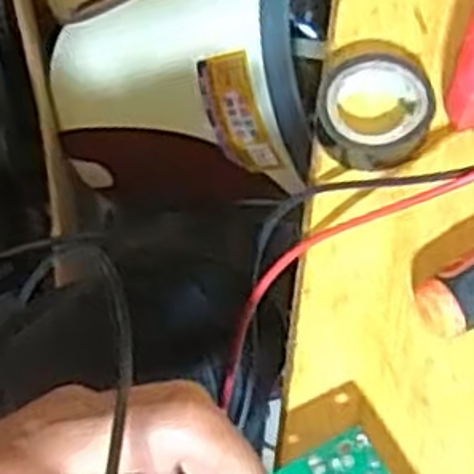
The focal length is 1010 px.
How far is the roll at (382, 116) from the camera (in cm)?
41.3
